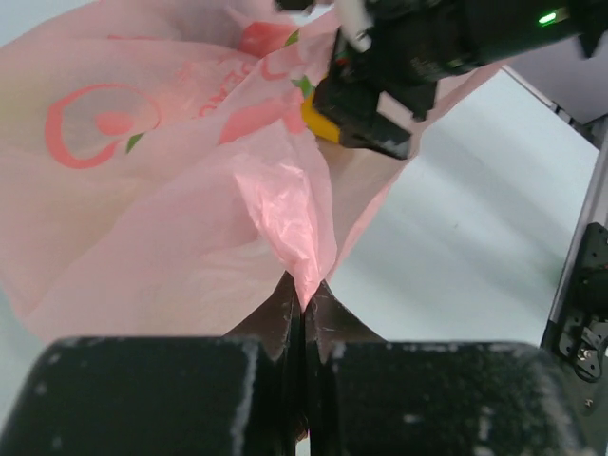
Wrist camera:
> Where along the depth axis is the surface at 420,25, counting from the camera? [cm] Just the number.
23.0
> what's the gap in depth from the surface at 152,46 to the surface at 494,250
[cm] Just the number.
11.2
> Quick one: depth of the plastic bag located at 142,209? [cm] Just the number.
29.6
